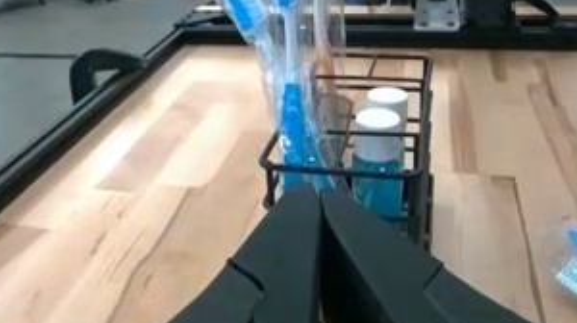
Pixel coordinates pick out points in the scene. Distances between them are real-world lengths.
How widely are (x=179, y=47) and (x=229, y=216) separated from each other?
0.364 metres

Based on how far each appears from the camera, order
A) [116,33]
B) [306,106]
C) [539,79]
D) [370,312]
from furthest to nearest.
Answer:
[116,33] > [539,79] > [306,106] > [370,312]

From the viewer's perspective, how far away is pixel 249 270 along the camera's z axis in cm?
7.5

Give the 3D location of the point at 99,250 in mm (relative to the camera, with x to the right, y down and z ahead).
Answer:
(-127, 59, 416)

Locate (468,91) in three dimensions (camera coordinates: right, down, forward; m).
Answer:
(0.172, -0.068, 0.603)

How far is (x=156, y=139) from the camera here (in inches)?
21.54

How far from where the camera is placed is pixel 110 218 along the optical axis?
0.447 m

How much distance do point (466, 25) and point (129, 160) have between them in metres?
0.407

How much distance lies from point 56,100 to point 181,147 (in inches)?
91.25

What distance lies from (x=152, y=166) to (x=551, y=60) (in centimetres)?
43.0

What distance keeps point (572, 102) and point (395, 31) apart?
0.217m

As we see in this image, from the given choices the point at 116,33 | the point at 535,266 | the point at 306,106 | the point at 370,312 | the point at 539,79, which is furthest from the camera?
the point at 116,33

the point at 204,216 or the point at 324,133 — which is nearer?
the point at 324,133

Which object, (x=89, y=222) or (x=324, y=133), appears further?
(x=89, y=222)

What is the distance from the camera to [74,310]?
1.203 ft

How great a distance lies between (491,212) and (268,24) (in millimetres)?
231

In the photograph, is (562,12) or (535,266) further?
(562,12)

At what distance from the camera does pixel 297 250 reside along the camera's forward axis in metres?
0.081

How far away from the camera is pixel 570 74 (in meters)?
0.627

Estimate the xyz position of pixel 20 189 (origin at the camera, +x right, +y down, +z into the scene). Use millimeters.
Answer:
(-208, 21, 474)

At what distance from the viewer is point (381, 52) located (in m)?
0.706

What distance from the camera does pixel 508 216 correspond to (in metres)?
0.431

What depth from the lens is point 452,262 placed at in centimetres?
39.3
